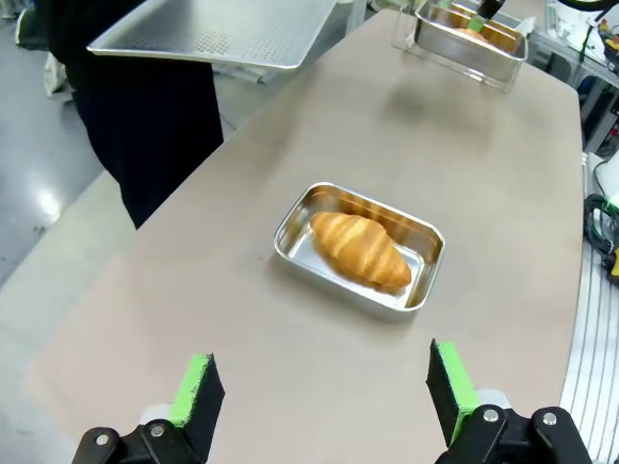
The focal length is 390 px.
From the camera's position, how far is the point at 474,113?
0.697 metres

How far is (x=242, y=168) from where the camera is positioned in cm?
56.9

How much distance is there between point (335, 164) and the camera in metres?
0.585

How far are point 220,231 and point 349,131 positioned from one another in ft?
0.926

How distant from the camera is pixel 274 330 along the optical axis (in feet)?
1.402

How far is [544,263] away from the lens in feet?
1.647

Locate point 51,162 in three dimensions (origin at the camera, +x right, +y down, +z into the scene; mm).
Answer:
(-1446, -401, 1813)

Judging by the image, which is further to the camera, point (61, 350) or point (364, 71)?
point (364, 71)

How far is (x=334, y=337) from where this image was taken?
42.6 cm

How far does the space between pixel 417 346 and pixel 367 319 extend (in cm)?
6.7

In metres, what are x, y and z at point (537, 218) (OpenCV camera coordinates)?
(0.369, -0.024, 0.552)

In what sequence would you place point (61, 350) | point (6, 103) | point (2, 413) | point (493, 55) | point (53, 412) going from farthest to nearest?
point (6, 103) > point (2, 413) > point (493, 55) > point (61, 350) > point (53, 412)

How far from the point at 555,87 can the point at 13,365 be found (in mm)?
2104

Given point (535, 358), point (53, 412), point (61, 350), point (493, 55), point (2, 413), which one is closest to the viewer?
point (53, 412)

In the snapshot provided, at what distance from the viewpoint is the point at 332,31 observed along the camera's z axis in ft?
8.612

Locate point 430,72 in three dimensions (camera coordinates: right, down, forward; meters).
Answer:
(0.265, -0.351, 0.773)

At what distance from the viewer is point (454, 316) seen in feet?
1.472

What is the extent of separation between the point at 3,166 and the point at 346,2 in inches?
83.14

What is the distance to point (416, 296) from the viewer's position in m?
0.451

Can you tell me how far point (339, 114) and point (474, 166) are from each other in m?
0.251

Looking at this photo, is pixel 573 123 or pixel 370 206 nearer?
pixel 370 206

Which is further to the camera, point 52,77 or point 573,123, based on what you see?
point 52,77

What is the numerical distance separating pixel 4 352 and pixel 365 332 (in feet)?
5.252
